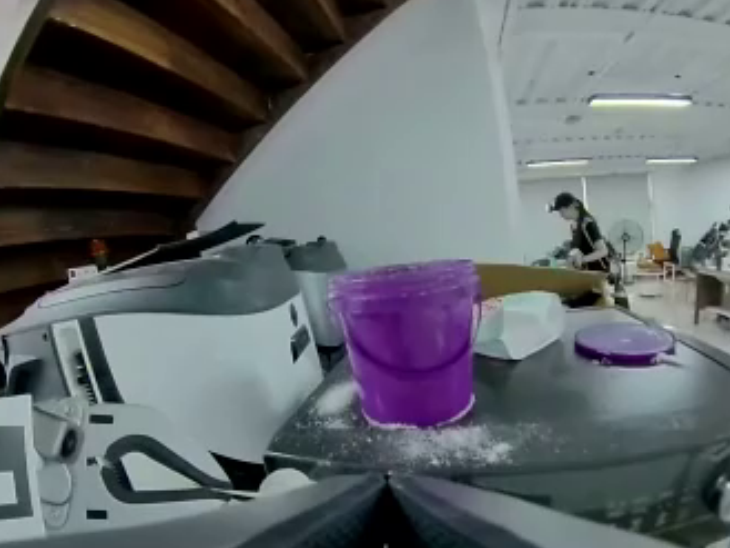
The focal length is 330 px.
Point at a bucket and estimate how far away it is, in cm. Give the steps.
Location: (411, 342)
Opposite edges: (350, 352), (473, 340)
Size in pixels = √((473 − 350)² + (352 − 340)²) = 124 px
True size ≈ 13.1 cm
Depth = focal length × true size / size in pixels = 330 × 13.1 / 124 = 34.9 cm
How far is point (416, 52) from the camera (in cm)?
141.9
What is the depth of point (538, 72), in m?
2.682
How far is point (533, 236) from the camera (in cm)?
494.7
